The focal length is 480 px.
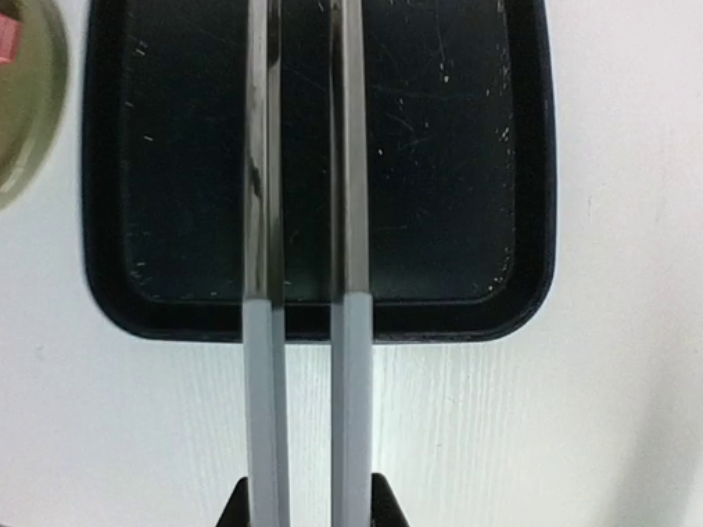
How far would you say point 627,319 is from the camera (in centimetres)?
25.2

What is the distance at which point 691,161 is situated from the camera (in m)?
0.240

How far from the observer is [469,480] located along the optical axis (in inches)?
10.42

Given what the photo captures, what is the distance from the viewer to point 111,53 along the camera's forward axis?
0.221m

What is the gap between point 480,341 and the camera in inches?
9.04

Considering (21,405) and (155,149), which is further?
(21,405)

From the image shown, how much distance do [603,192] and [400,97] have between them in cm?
12.6

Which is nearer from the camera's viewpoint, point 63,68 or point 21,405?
point 63,68

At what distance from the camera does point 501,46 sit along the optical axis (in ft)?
0.761

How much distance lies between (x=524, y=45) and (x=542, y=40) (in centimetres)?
1.4

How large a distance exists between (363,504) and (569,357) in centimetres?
22.2

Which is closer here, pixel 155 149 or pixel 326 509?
pixel 155 149

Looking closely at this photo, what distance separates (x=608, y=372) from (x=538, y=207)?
0.116 meters

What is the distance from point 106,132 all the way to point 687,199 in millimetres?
340

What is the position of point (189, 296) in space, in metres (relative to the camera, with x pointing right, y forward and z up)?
(-0.088, 0.248, -0.018)

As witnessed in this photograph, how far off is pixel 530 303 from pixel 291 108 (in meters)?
0.156

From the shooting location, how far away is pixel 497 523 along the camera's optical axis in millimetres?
269

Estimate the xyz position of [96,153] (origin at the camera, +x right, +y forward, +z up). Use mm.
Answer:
(-133, 221, 58)

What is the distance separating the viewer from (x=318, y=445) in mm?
261

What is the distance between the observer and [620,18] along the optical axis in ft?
0.752

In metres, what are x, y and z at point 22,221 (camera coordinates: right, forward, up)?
(-0.200, 0.243, 0.026)
